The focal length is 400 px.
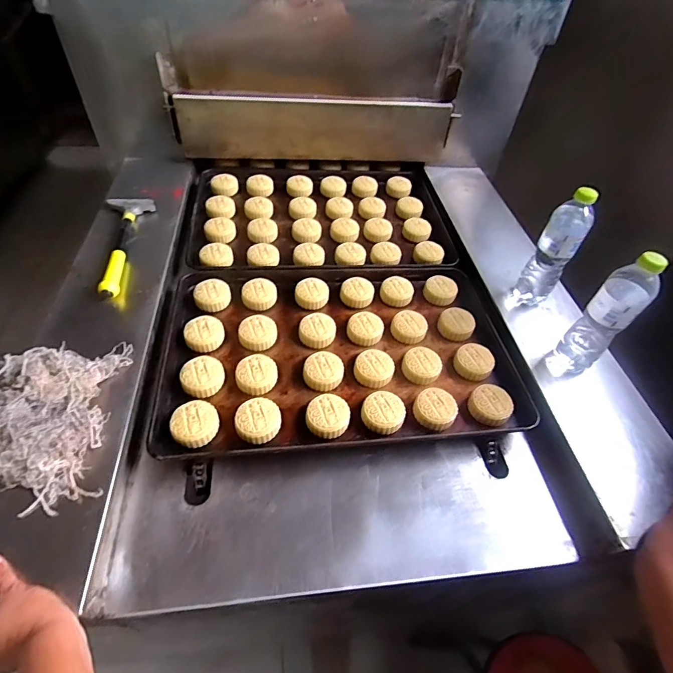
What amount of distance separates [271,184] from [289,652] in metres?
1.28

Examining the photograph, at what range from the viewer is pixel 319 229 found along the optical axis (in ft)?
3.01

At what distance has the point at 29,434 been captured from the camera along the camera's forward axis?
49.6cm

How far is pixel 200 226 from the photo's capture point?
894 mm

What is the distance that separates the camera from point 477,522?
57.9 cm

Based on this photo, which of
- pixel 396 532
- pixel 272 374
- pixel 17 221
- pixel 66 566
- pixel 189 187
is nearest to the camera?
pixel 66 566

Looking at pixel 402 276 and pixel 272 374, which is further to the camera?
pixel 402 276

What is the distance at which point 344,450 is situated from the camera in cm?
60.3

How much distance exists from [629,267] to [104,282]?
83.9cm

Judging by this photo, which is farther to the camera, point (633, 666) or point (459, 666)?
point (459, 666)

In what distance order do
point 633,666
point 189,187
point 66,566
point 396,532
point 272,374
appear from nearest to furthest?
point 66,566
point 396,532
point 272,374
point 633,666
point 189,187

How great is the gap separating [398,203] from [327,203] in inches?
7.21

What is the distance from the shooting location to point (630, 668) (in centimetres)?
74.7

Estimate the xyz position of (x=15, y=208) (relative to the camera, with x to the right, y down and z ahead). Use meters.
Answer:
(-1.753, -0.698, 2.173)

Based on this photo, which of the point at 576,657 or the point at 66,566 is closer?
the point at 66,566

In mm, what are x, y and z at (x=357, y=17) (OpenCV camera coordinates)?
(47, -699, 871)

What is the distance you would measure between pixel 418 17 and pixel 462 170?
1.248 ft

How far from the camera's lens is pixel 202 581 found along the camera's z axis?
49.4 cm

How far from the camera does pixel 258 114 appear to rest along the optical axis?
3.249ft

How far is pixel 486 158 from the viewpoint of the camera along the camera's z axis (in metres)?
1.13

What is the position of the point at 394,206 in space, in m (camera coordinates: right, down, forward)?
(0.151, -0.336, 1.028)

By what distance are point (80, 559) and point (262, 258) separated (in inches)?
23.11

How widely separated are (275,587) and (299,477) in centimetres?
13.8
